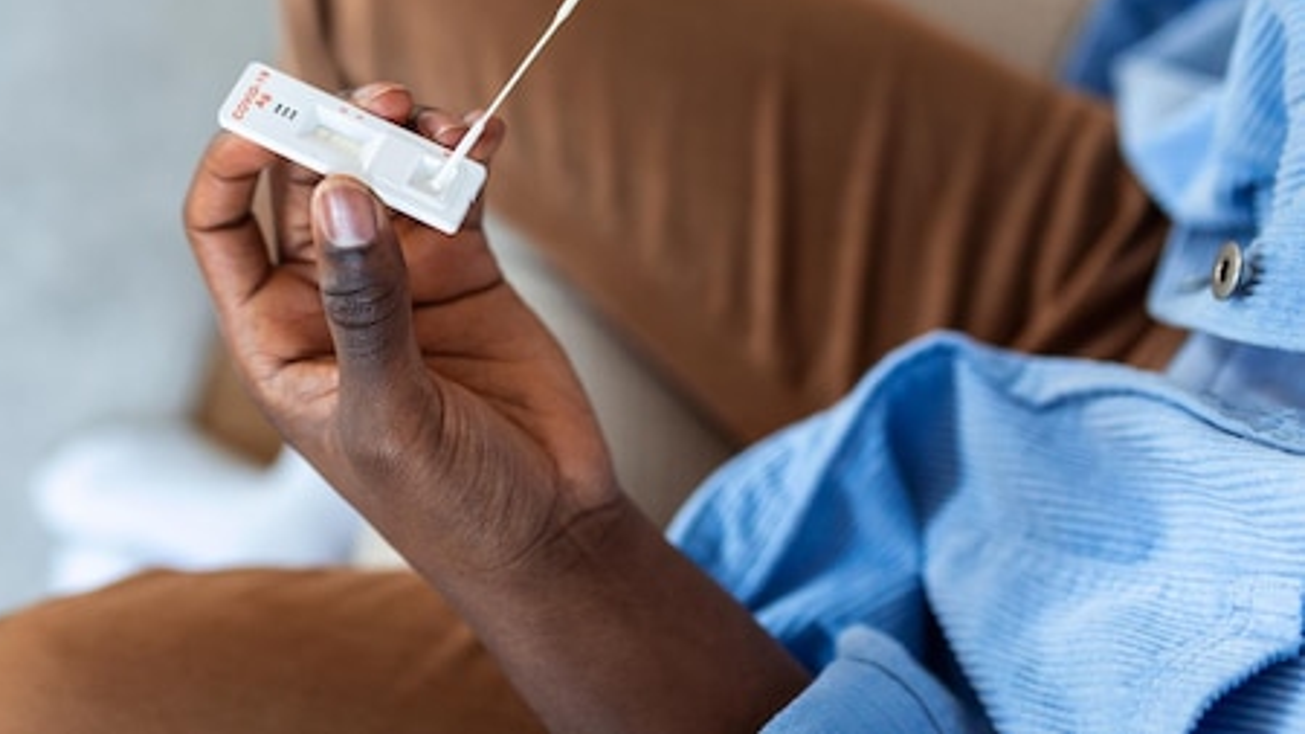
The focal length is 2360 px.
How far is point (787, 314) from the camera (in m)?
0.770
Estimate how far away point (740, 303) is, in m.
0.770
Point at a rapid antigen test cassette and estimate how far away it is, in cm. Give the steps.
Pixel: (352, 146)
Edges: (233, 91), (471, 201)
Span in the image = √((471 - 233)² + (201 - 91)²) = 262 px
Actual span ≈ 6.7 cm
Depth = focal length × actual span / span in the image = 2360 × 6.7 / 262 = 60.4 cm
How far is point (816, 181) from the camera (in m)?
0.778
